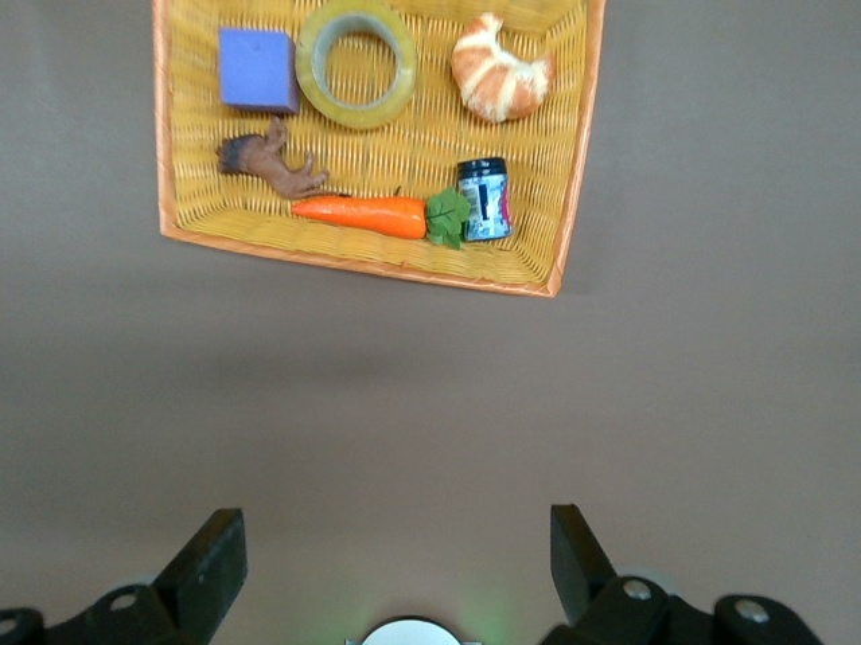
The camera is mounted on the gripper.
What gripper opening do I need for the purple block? 66 mm
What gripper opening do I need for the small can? 38 mm
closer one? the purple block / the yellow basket the purple block
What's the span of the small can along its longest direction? 78 mm
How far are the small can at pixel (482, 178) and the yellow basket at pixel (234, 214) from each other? 258 mm
